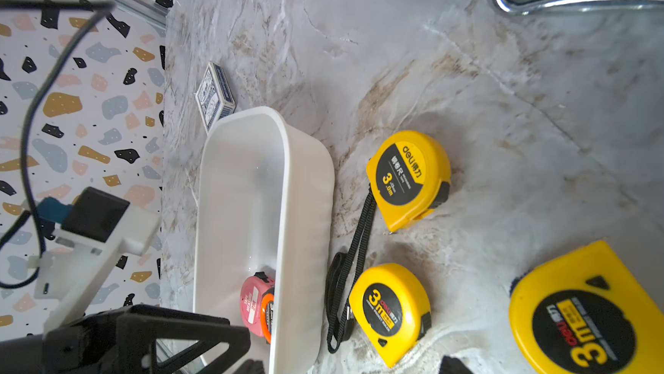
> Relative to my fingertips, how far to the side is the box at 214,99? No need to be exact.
Approximately 21 centimetres left.
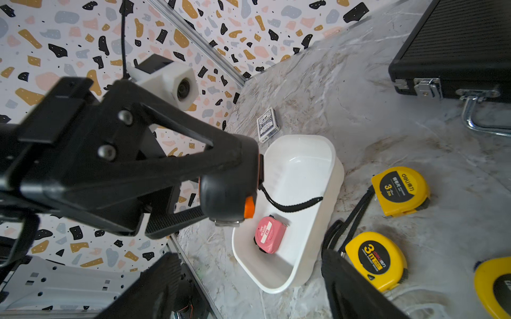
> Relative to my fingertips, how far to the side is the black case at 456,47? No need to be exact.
Approximately 24 centimetres right.
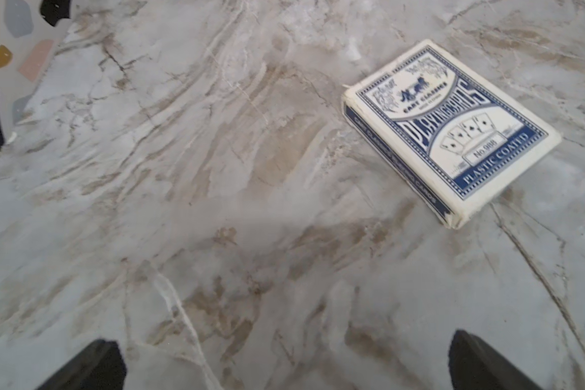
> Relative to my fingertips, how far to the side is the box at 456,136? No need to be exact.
Approximately 9 centimetres right.
